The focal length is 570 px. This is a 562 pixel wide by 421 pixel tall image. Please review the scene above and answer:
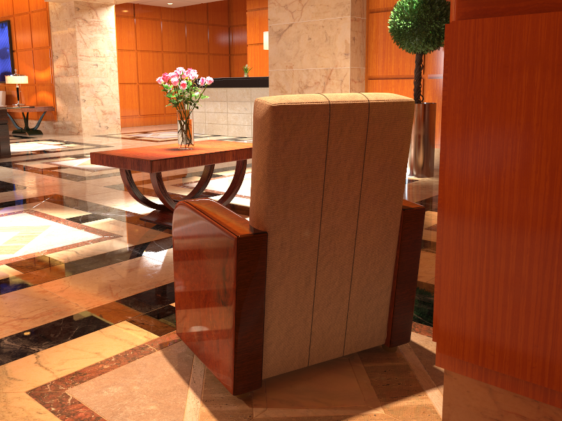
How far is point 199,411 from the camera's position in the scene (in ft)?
5.84

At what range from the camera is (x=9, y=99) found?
44.9 ft

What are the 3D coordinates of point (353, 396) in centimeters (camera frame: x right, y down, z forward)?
(23, 60, 186)

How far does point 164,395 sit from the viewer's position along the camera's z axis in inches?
73.5

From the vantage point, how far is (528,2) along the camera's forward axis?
3.64 ft

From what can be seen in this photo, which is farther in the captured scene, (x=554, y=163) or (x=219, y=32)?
(x=219, y=32)

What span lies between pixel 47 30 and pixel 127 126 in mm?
2914

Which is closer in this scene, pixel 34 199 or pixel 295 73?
pixel 34 199

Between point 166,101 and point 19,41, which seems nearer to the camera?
point 19,41

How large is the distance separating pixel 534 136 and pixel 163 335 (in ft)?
5.48

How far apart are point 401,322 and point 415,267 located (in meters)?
0.21

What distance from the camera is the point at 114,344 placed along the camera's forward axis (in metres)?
2.23

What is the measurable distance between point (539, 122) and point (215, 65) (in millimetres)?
15347

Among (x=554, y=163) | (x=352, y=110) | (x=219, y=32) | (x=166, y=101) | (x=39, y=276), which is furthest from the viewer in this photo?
(x=219, y=32)

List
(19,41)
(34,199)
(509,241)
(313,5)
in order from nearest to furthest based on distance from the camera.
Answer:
(509,241) < (34,199) < (313,5) < (19,41)

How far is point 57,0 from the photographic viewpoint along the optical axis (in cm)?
1113

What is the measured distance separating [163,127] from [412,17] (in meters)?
9.20

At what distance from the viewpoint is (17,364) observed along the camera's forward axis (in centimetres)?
207

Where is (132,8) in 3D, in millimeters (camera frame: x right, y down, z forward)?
(-3611, -4917, 13490)

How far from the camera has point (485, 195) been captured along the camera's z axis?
1211 millimetres

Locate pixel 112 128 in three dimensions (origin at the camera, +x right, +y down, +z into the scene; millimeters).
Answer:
(-3701, -1800, 12307)

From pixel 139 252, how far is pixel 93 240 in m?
0.47

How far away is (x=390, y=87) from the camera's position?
6865mm
